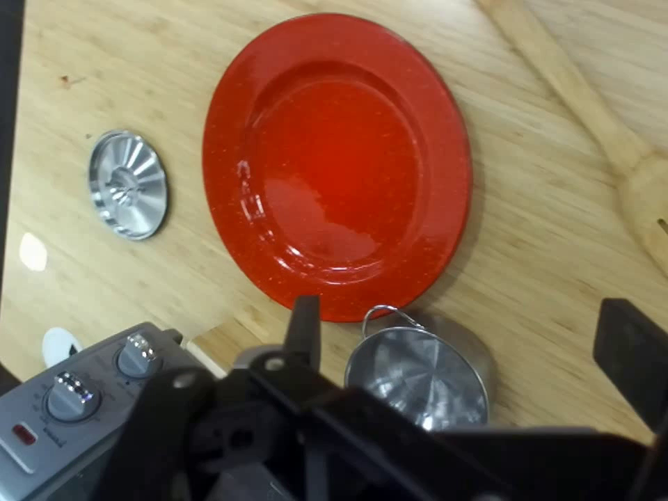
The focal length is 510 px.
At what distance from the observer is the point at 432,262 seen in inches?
15.26

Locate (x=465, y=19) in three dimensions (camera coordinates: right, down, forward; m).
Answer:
(0.095, -0.166, 0.362)

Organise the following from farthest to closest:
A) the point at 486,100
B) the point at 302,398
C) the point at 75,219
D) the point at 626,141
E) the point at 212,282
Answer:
the point at 75,219, the point at 212,282, the point at 486,100, the point at 626,141, the point at 302,398

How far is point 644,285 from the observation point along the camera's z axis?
0.336 m

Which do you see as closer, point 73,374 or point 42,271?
point 73,374

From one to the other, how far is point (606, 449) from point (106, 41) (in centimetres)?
57.9

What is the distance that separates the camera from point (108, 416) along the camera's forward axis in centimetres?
36.2

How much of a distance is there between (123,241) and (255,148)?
0.682 ft

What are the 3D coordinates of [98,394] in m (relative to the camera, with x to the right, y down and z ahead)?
(-0.163, 0.101, 0.366)

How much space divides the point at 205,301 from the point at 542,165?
351mm

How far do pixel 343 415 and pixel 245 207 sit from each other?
40.0cm

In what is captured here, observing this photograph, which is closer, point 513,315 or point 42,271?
point 513,315

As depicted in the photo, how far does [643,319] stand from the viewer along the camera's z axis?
13.6 cm

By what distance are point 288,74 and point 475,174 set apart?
17.7cm

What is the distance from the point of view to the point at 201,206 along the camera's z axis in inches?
20.22

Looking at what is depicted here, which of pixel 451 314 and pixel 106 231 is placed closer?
pixel 451 314

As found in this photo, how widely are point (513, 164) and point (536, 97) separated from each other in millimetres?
48

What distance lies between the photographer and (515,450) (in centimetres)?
8.9

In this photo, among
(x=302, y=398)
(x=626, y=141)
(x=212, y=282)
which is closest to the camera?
(x=302, y=398)

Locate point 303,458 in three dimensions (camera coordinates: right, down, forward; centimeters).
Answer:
(-0.6, 4.1, 10.1)

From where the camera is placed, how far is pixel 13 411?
0.348m

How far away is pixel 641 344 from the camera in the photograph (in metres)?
0.130

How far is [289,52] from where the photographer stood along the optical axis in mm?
421
